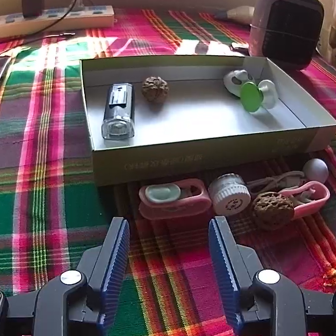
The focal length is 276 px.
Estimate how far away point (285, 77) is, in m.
0.309
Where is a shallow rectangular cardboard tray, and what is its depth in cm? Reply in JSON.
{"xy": [213, 155], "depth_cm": 20.7}
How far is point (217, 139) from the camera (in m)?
0.196
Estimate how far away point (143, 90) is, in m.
0.269
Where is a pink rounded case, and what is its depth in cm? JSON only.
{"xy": [174, 198], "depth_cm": 17.1}
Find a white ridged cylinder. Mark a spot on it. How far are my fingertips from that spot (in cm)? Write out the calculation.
Where the fingertips would meet: pixel (168, 226), depth ≈ 13.1 cm
White ridged cylinder: pixel (228, 194), depth ≈ 17.8 cm
Ahead = object depth - fingertip depth = 17.8 - 13.1 = 4.7 cm
Right of the fingertips ≈ 4.0 cm
Down from the fingertips ≈ -0.8 cm
Total distance = √(ahead² + right² + down²) = √(4.7² + 4.0² + (-0.8)²) = 6.2 cm
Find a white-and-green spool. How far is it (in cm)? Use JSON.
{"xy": [252, 92], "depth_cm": 27.9}
